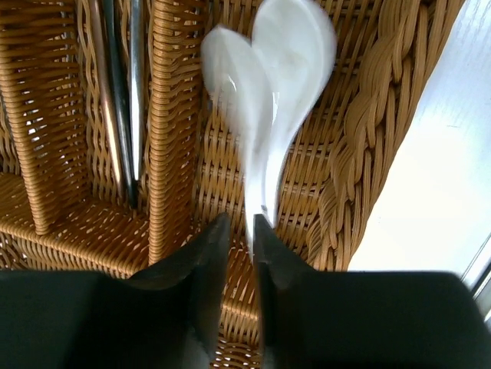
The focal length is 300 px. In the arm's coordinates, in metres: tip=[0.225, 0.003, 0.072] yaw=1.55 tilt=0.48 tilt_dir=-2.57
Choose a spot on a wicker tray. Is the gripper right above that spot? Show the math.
Wicker tray: pixel (65, 221)
Where the gripper would land: (259, 187)
Gap right in the image ≈ -0.137 m
Gap up in the image ≈ -0.036 m
Image right, in the arm's axes = (cos(yaw), sin(yaw)) = (cos(1.55), sin(1.55)) = (0.021, 1.000)
Image up, in the arm's axes = (-sin(yaw), cos(yaw)) = (-1.000, 0.021)
Move = gap right × image right + gap up × image up = -0.137 × (0.021, 1.000) + (-0.036) × (-1.000, 0.021) = (0.033, -0.138) m
New position = tip + move = (0.225, 0.003) + (0.033, -0.138) = (0.258, -0.135) m
Length of the move = √(0.033² + (-0.138)²) = 0.142 m
Lined up (within 0.02 m)? 0.142 ≥ 0.02, so no
